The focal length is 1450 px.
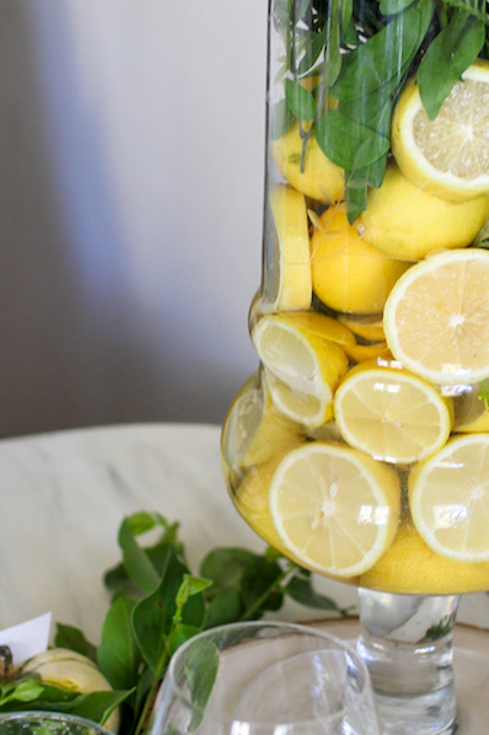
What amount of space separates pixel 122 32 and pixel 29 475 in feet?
2.00

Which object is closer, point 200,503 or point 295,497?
point 295,497

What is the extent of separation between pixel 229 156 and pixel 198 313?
180 millimetres

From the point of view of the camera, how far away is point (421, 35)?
57cm

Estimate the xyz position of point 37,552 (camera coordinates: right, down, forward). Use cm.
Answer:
(-13, 12, 94)

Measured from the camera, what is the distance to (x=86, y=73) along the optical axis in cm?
159

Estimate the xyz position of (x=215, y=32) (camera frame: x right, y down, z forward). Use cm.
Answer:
(-3, -29, 126)

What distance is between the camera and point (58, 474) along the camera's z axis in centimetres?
104

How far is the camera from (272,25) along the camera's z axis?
0.64 m

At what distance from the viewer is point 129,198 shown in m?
1.53

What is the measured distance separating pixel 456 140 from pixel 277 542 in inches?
8.2

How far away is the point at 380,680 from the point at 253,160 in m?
0.61

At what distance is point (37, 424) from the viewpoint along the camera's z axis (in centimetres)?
191

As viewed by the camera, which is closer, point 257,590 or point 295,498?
point 295,498

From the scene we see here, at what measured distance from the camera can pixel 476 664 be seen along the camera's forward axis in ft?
2.63

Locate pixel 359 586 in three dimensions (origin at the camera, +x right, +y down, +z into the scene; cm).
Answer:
(5, 10, 67)

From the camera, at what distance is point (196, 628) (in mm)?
730

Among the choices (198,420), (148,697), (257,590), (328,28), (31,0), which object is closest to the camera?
(328,28)

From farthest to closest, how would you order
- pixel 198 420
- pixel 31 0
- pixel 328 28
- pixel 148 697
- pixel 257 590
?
1. pixel 31 0
2. pixel 198 420
3. pixel 257 590
4. pixel 148 697
5. pixel 328 28

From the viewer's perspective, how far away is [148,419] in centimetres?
156

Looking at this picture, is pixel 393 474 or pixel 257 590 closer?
pixel 393 474

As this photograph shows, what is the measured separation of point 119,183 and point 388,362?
990 millimetres

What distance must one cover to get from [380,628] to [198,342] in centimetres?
71
